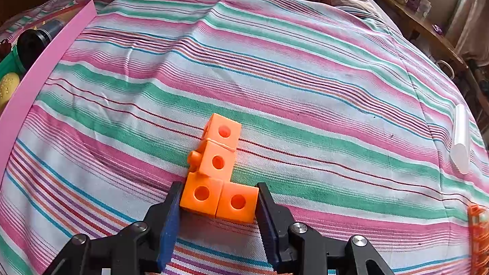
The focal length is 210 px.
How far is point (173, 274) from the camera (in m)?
0.092
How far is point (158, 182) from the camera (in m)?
0.124
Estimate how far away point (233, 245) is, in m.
0.105
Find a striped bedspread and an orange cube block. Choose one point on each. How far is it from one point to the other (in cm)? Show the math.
Striped bedspread: pixel (344, 114), depth ≈ 16.5 cm
Orange cube block: pixel (237, 204), depth ≈ 10.4 cm
Difference in the image plane ≈ 11.9 cm
Depth difference = 16.5 - 10.4 = 6.1 cm
Distance = √(difference in the image plane² + depth difference²) = √(11.9² + 6.1²) = 13.4 cm
